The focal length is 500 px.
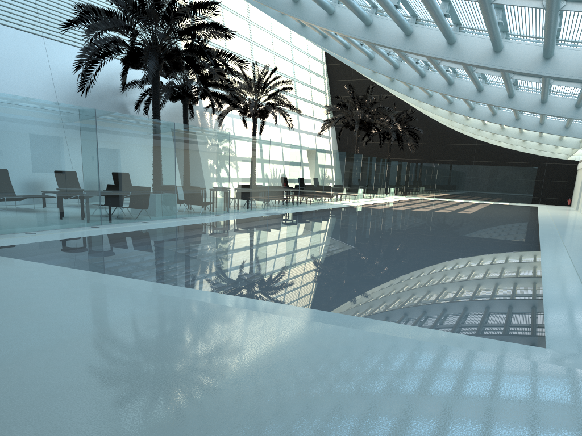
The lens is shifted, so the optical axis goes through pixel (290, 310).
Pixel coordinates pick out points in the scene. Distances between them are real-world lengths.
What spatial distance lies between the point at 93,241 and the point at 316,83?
3506 cm

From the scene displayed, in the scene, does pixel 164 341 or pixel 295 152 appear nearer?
pixel 164 341

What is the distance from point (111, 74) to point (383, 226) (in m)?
13.3

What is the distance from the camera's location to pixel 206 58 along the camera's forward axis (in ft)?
44.5

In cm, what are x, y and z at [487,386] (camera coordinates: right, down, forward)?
(144, 56, 364)

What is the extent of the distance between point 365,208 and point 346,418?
22.1m

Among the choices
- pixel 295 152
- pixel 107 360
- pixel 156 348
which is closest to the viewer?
pixel 107 360

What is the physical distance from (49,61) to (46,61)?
0.11 m

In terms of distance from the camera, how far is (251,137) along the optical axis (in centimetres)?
1753

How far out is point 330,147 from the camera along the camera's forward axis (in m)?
41.8

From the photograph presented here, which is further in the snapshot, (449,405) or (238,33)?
(238,33)

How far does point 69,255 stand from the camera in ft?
26.9

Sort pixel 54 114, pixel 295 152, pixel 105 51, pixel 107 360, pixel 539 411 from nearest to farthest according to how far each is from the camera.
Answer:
1. pixel 539 411
2. pixel 107 360
3. pixel 54 114
4. pixel 105 51
5. pixel 295 152

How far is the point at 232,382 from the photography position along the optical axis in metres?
3.49

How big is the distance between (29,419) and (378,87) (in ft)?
142

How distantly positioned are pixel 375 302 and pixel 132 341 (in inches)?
121

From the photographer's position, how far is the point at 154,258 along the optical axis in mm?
8297

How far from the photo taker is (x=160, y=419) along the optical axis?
9.63ft

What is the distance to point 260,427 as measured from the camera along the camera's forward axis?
2.90 metres

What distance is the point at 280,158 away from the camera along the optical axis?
64.7ft

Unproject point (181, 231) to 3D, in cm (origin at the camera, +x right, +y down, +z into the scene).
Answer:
(-264, -188, 1190)

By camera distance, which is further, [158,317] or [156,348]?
[158,317]

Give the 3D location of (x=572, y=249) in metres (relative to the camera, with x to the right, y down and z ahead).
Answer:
(6.67, -1.44, 11.76)
